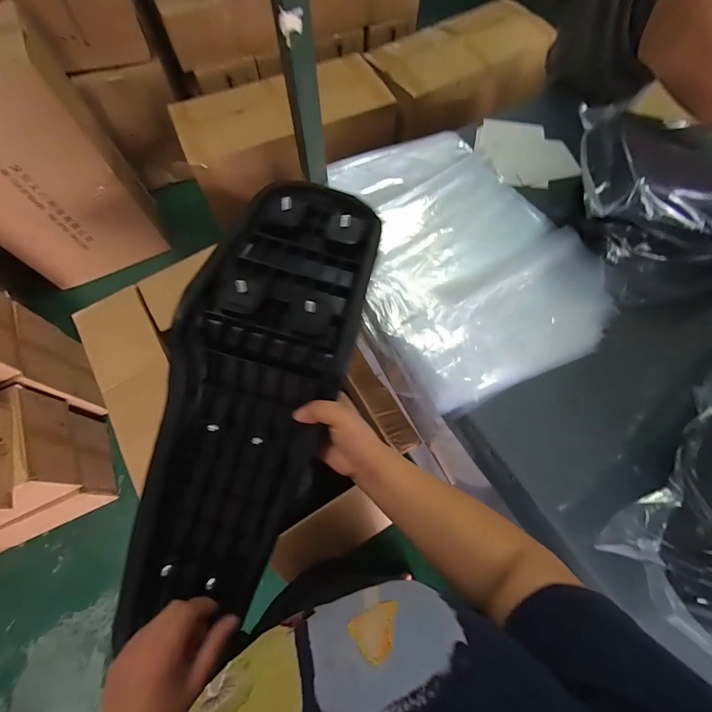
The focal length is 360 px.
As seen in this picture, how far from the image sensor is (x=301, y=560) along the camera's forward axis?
0.757m

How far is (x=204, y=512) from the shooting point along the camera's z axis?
1.342 ft

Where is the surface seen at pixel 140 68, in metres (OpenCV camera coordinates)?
(-0.810, -1.080, 1.337)

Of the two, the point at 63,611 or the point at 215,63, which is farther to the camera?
the point at 215,63

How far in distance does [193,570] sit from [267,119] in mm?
1419

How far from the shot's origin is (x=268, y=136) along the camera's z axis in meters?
1.299

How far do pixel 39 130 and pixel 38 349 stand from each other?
2.165ft

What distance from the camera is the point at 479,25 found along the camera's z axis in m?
1.370

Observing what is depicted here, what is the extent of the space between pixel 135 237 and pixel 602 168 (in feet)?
5.225

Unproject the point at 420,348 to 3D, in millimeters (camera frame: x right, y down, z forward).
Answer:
(114, -13, 631)

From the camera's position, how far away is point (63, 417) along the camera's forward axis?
1.143 meters

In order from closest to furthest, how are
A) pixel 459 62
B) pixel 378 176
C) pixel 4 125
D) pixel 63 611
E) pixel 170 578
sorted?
pixel 170 578
pixel 378 176
pixel 4 125
pixel 63 611
pixel 459 62

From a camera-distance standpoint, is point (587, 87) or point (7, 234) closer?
point (587, 87)

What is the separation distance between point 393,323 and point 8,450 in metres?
1.068

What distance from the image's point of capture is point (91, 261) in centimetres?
145.9

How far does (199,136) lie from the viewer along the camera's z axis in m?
1.242

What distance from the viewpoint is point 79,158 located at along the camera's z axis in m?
1.150

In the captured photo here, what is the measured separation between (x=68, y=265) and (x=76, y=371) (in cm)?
46.7

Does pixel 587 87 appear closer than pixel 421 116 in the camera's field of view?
Yes

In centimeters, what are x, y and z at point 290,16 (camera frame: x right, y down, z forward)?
(-8.4, -43.7, 45.8)

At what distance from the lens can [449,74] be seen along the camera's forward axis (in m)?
1.377

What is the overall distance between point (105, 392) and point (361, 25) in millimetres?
1717

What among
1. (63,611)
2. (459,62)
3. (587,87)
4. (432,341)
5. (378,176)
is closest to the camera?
(432,341)
